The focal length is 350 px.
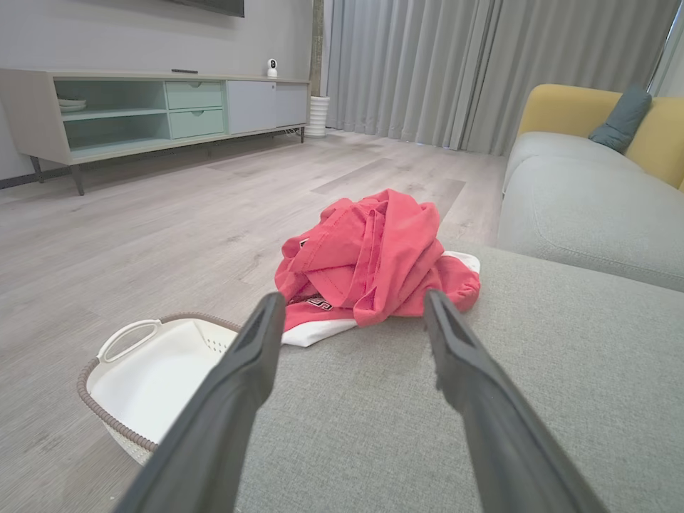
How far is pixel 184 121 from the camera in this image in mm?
1986

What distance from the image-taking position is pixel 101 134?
1837mm

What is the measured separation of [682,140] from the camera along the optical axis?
1.384 meters

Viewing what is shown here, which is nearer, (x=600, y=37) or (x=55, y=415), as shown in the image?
(x=55, y=415)

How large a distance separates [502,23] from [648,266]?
11.309 ft

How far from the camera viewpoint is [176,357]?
2.084 feet

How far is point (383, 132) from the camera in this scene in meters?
3.941

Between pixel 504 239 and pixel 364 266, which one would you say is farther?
pixel 504 239

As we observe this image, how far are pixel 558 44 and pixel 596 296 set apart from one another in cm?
364.6

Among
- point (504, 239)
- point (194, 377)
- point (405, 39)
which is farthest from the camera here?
point (405, 39)

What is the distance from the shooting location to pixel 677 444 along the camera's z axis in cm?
22.0

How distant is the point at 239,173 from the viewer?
2094 mm

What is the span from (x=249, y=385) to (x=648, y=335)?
1.361ft

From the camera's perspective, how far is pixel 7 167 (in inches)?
62.40

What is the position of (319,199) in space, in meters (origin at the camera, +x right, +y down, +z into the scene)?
(-0.113, -0.287, 1.793)

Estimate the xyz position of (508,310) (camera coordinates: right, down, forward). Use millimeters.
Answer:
(175, 57, 357)

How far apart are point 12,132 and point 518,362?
216.6 centimetres

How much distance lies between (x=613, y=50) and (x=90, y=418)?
4.137 meters

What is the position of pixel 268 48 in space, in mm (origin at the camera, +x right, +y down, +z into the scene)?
(-599, -1709, 2917)

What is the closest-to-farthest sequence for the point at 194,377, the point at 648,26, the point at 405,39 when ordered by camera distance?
the point at 194,377 → the point at 648,26 → the point at 405,39

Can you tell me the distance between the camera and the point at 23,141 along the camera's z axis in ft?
5.077

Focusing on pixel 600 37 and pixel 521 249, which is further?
pixel 600 37

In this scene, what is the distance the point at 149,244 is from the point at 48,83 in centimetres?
77.0
